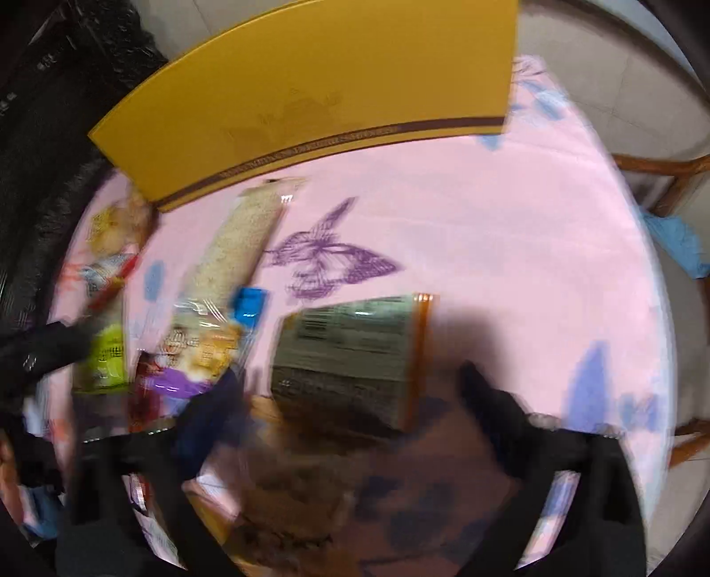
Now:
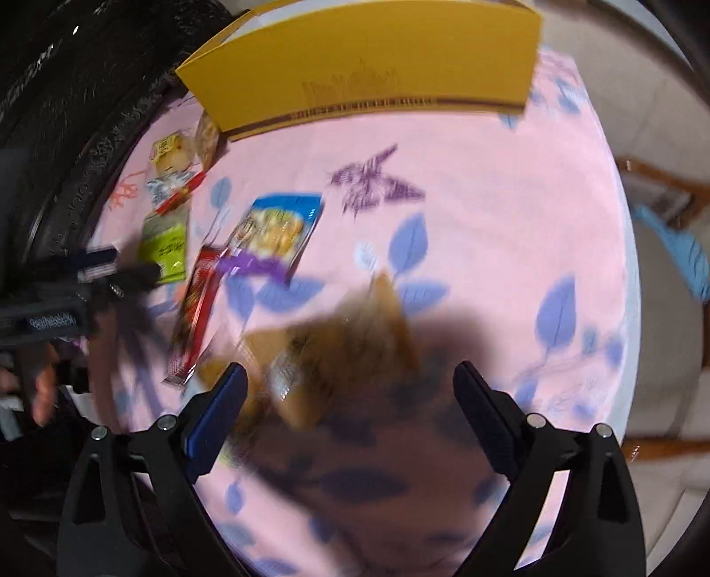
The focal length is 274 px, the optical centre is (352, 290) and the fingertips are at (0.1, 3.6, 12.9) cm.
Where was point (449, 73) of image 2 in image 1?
[410, 90]
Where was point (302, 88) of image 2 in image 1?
[227, 138]
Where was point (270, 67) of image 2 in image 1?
[188, 115]
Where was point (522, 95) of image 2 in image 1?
[502, 104]
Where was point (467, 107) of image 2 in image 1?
[435, 131]
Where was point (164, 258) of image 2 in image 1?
[106, 365]
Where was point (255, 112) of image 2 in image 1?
[181, 176]
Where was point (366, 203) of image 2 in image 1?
[320, 288]
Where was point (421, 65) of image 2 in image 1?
[373, 83]
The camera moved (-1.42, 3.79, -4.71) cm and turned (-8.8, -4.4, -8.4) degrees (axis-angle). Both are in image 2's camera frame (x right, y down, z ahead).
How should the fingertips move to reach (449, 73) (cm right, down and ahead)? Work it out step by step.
Same point in image 1: (410, 90)
Lens distortion: too large to triangulate
Estimated depth ≈ 16.0 cm
Right of the camera ≈ 8.0 cm
Down from the camera ≈ -17.8 cm
Offset = (right, down, depth) - fingertips = (8.0, -17.8, 16.0) - (0.1, 3.6, 12.9) = (7.9, -21.4, 3.1) cm
Between the fingers? no
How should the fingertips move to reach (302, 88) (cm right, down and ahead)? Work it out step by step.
Same point in image 1: (227, 138)
Lens distortion: too large to triangulate
Estimated depth ≈ 18.9 cm
Right of the camera ≈ -4.4 cm
Down from the camera ≈ -17.8 cm
Offset = (right, down, depth) - fingertips = (-4.4, -17.8, 18.9) - (0.1, 3.6, 12.9) = (-4.5, -21.4, 6.0) cm
Between the fingers? no
